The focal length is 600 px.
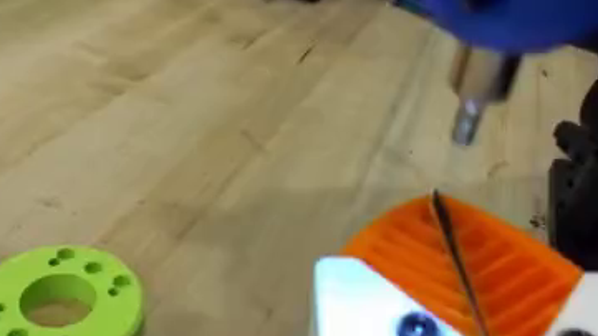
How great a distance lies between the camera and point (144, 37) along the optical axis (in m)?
0.65

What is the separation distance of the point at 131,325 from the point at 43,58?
0.35 m

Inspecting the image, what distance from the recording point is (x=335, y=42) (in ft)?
2.43

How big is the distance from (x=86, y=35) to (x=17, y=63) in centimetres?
9.5

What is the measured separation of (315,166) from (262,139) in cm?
5.4

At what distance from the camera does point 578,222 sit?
18.42 inches

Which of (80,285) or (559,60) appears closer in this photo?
(80,285)

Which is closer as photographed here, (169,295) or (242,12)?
(169,295)

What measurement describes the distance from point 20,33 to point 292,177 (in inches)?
12.86

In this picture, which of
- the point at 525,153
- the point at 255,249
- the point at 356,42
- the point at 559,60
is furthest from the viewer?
the point at 559,60

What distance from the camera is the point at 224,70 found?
2.034 ft

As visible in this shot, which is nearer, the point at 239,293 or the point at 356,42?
the point at 239,293

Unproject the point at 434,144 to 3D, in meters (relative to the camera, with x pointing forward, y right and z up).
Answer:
(0.575, 0.129, 0.022)

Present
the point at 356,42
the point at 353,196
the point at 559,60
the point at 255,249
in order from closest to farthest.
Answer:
1. the point at 255,249
2. the point at 353,196
3. the point at 356,42
4. the point at 559,60

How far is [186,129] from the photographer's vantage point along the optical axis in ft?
1.69

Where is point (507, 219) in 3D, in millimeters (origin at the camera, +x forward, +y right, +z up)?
(498, 171, -42)

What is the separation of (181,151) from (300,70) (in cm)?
21.4

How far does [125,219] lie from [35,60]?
0.24 m

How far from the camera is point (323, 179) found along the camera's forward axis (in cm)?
49.4

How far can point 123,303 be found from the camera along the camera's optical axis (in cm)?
32.6

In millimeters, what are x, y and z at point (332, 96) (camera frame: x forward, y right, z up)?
(620, 34, 73)

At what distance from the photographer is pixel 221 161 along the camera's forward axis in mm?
488

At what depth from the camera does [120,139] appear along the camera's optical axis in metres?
0.48
